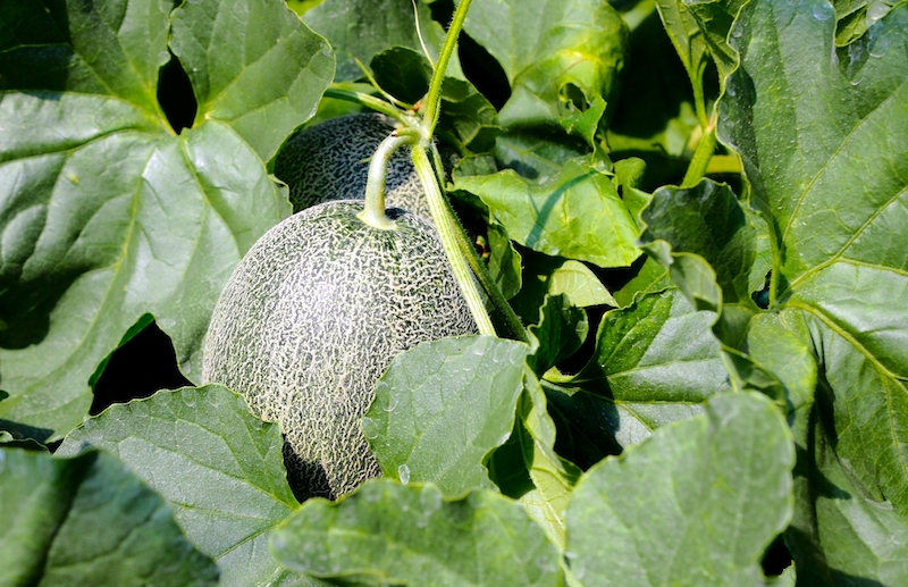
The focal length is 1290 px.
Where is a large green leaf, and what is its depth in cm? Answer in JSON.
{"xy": [417, 541], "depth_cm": 49.5}
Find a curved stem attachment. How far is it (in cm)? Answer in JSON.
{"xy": [379, 183], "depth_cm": 65.3}
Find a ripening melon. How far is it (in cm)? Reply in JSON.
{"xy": [330, 328], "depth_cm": 61.2}
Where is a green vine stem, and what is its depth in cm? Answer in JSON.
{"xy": [480, 266], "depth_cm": 65.2}
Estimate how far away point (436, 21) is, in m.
0.825
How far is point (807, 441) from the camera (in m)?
0.562
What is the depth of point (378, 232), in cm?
64.5
